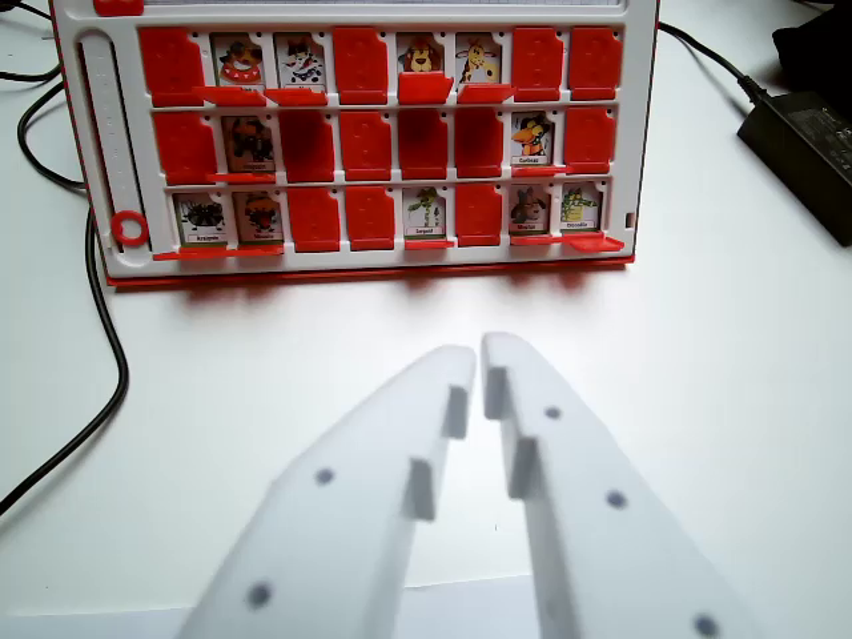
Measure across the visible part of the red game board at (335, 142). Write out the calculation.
Actual span ~ 30.5 cm
Edge pixels: (80, 142), (643, 142)
Span in pixels = 643 - 80 = 563 px
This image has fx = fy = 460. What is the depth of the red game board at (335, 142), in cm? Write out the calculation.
Depth = focal length * actual span / span in pixels = 460 * 30.5 / 563 = 24.9 cm
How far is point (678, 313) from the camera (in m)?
0.28
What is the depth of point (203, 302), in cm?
26.4
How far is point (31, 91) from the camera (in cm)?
35.6
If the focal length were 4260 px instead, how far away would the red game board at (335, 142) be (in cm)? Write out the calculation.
Depth = focal length * actual span / span in pixels = 4260 * 30.5 / 563 = 230.8 cm
